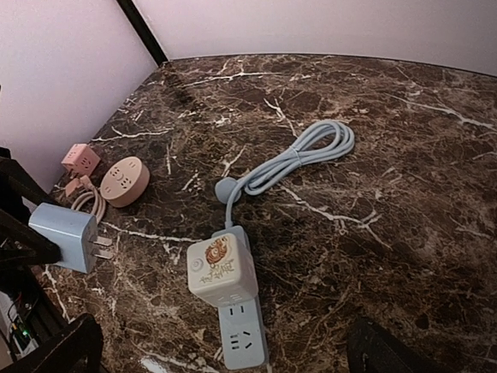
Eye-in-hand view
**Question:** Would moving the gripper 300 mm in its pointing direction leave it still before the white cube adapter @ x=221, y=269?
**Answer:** No.

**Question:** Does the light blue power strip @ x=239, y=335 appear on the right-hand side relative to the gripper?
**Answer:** Yes.

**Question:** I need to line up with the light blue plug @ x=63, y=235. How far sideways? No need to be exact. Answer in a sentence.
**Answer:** The left/right gap between the gripper fingers and the light blue plug @ x=63, y=235 measures 102 mm left.

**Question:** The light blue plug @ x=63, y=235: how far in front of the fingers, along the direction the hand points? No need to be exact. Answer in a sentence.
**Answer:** Counting only the direction the gripper points, the light blue plug @ x=63, y=235 is ahead of the jaw tips by 73 mm.

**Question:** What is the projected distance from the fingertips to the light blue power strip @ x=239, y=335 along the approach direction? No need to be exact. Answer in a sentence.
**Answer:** The fingertips would draw even with the light blue power strip @ x=239, y=335 after a forward move of 125 mm.

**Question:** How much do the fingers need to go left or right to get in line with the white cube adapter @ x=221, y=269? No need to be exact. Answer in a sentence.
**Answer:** Measured sideways from the fingers, the position of the white cube adapter @ x=221, y=269 is 4 mm left.

